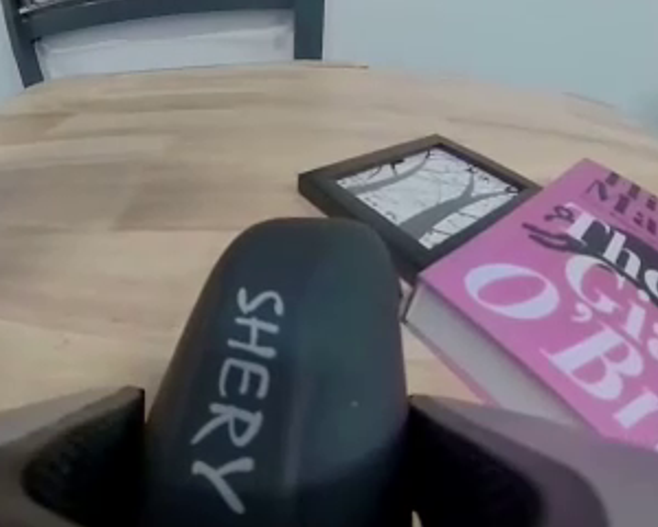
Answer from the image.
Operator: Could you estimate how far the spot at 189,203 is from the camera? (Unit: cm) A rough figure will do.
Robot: 21 cm
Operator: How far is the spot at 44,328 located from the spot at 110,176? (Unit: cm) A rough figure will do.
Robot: 15 cm
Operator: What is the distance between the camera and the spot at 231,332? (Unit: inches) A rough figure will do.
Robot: 4 in
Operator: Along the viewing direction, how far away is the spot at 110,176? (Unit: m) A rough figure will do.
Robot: 0.22 m
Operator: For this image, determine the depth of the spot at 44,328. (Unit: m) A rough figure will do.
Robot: 0.12 m
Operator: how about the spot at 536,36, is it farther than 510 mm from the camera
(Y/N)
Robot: Y
